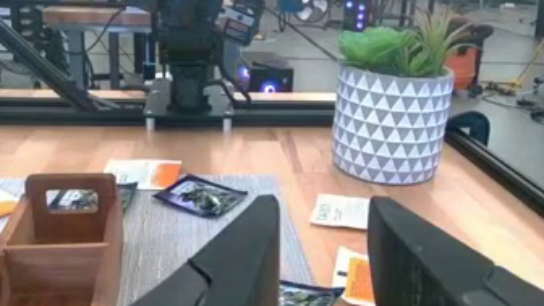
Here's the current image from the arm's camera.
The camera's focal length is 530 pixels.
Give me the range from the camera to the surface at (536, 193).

Looks like 566 millimeters.

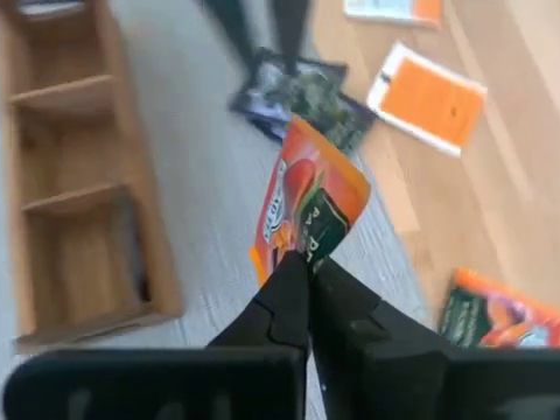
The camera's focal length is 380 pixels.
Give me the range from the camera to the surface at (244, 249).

Looks like 260 millimeters.

